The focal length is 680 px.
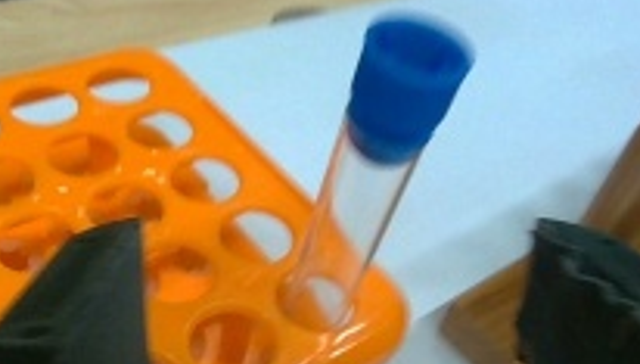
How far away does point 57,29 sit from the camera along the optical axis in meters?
0.334

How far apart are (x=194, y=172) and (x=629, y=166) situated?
0.393ft

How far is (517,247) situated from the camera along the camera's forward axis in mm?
251

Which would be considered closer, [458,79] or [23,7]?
[458,79]

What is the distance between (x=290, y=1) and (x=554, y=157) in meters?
0.180

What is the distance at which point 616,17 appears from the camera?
41.9 centimetres

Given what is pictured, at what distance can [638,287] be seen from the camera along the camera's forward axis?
0.081 m

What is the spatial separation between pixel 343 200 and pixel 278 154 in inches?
5.68

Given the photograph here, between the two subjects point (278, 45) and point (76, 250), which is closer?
point (76, 250)

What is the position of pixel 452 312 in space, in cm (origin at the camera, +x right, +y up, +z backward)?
(4.0, -4.0, -20.5)

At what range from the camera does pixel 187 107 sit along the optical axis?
193mm

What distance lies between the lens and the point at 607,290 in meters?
0.082

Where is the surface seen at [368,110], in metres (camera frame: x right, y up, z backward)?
(0.007, 0.011, -0.106)

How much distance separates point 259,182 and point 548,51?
248mm

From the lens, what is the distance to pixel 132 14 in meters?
0.357

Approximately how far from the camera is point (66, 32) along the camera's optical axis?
333mm

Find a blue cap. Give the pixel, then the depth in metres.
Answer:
[408, 85], 0.099 metres

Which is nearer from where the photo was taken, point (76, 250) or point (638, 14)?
point (76, 250)
